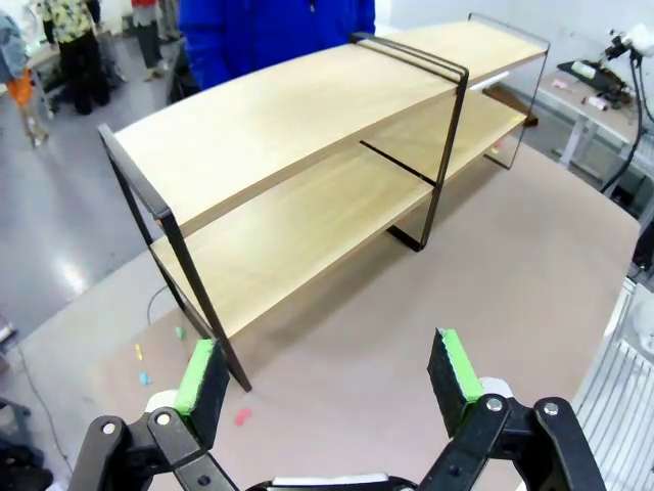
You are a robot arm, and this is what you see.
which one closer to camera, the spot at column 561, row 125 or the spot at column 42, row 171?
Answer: The spot at column 42, row 171.
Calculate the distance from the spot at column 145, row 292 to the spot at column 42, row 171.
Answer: 233.9 centimetres.
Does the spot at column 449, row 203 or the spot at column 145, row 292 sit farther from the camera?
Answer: The spot at column 449, row 203.
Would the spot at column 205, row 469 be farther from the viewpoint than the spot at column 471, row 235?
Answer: No.
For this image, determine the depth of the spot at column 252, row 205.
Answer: 54.7 centimetres.
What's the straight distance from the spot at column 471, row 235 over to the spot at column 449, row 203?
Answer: 9.9 centimetres.
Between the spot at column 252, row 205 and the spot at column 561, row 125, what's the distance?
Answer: 308.4 centimetres.
